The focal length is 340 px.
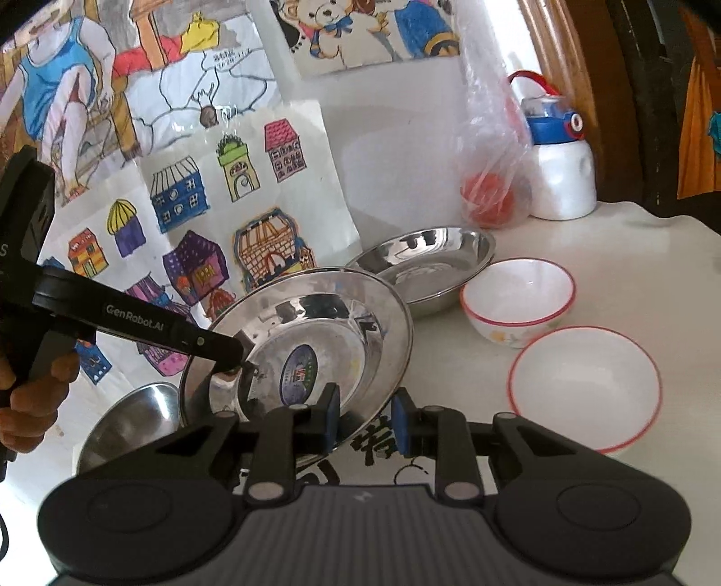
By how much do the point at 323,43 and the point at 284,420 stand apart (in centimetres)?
37.3

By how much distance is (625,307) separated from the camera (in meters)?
0.210

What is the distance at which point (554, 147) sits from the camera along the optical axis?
0.308 metres

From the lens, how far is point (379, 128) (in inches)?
13.58

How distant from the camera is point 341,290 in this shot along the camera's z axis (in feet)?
0.688

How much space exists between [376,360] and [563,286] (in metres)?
0.153

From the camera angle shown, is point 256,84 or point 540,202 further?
point 540,202

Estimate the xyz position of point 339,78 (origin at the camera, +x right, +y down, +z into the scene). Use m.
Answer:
(-0.028, -0.255, 0.299)

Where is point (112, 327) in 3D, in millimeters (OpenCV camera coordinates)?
(-120, 7, 125)

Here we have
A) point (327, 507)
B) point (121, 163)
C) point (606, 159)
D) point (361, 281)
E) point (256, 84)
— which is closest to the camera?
point (327, 507)

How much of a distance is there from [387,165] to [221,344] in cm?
29.1

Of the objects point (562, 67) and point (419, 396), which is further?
point (562, 67)

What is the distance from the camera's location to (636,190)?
1.462 feet

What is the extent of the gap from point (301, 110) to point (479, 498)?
345mm

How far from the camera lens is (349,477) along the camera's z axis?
7.28 inches

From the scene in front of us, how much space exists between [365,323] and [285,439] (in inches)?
4.67

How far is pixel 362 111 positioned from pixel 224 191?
6.92 inches

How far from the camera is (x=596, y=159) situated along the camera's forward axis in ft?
1.183

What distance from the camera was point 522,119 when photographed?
29.8cm

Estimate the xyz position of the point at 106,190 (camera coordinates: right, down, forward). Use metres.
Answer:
(-0.246, -0.116, 0.229)

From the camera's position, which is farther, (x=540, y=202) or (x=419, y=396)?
(x=540, y=202)

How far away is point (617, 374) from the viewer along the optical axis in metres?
0.155

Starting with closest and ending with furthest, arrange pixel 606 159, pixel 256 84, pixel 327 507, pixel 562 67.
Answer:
1. pixel 327 507
2. pixel 256 84
3. pixel 562 67
4. pixel 606 159
